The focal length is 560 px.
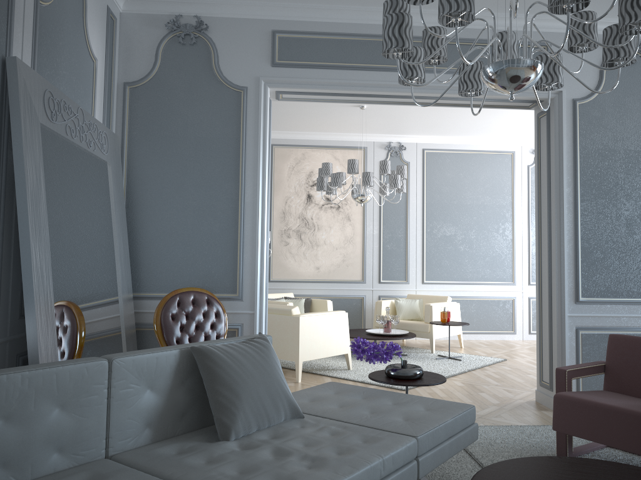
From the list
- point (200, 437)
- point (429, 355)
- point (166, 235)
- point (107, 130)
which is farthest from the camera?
point (429, 355)

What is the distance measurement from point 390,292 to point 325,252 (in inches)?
40.7

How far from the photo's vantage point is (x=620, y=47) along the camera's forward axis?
2119 mm

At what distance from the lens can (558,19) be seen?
2096mm

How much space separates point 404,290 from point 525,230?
1867 mm

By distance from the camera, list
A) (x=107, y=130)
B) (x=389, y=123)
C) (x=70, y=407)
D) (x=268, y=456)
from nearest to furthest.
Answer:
(x=70, y=407) < (x=268, y=456) < (x=107, y=130) < (x=389, y=123)

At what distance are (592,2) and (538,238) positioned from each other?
5.37 ft

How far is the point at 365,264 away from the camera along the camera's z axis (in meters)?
7.42

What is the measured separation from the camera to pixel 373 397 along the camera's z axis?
2.62 m

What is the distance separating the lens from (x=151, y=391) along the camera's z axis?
6.30 ft

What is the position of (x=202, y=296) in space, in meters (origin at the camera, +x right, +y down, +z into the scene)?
(-0.74, 0.42, 3.47)

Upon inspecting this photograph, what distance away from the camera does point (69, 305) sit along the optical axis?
2533 mm

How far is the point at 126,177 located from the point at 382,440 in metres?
2.53

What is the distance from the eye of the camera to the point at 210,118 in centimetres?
374

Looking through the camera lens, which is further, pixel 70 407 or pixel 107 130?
pixel 107 130

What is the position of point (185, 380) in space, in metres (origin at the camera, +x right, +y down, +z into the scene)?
(-0.50, 0.55, 2.04)

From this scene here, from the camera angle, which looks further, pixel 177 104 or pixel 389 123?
pixel 389 123

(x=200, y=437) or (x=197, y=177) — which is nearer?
(x=200, y=437)

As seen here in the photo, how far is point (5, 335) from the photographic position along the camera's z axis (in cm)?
225

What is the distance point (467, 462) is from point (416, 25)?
282cm

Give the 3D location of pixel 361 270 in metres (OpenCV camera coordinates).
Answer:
(0.55, 0.53, 7.41)

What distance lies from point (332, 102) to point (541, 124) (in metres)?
1.56

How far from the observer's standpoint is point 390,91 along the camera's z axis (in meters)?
3.85
